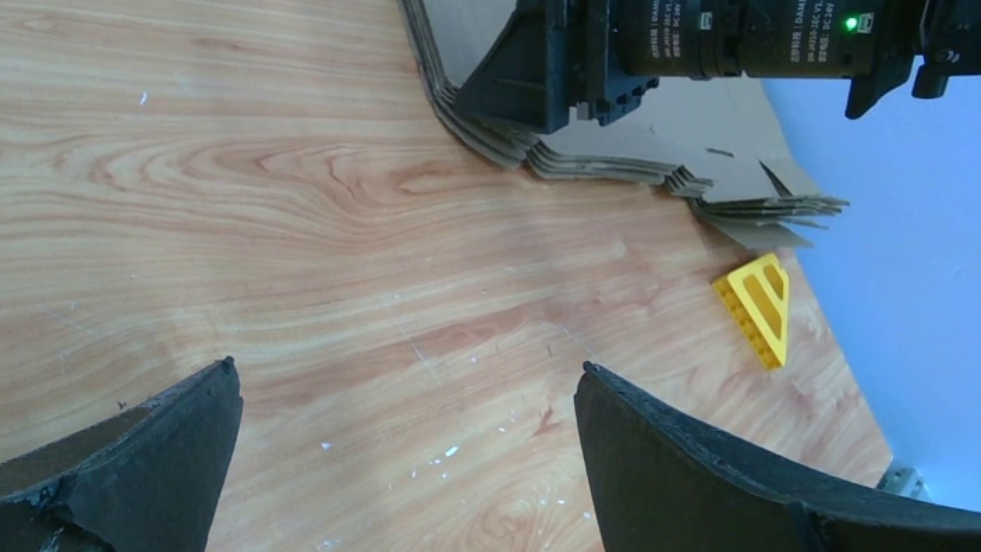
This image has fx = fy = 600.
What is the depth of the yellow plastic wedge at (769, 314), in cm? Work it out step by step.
True size ≈ 8.2 cm
Endpoints: (742, 267), (787, 344)
Size in pixels = √((787 - 742)² + (344 - 267)²) = 89 px
Distance from the camera = focal length · true size / size in pixels = 600 · 8.2 / 89 = 55.3 cm
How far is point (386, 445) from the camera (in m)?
0.279
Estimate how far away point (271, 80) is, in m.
0.315
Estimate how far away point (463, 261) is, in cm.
35.2
